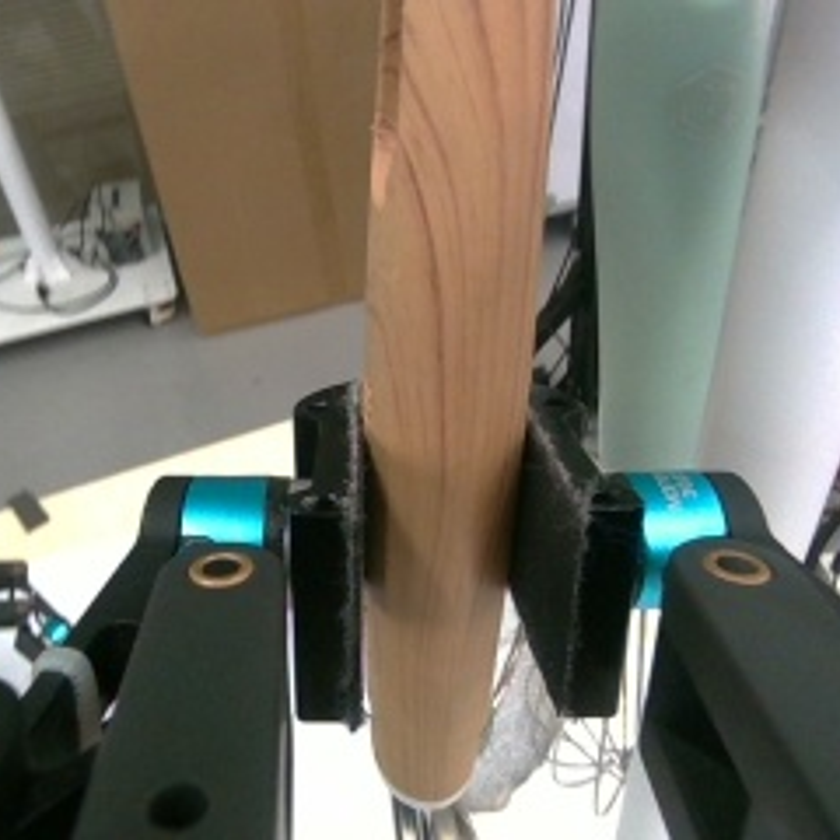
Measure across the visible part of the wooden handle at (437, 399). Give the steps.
True size ~ 1.8 cm
Edges: (367, 395), (524, 406)
Size in pixels = sqrt((524 - 367)**2 + (406 - 395)**2) = 157 px
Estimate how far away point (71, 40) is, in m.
2.122
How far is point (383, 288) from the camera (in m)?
0.085
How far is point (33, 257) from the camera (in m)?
2.138
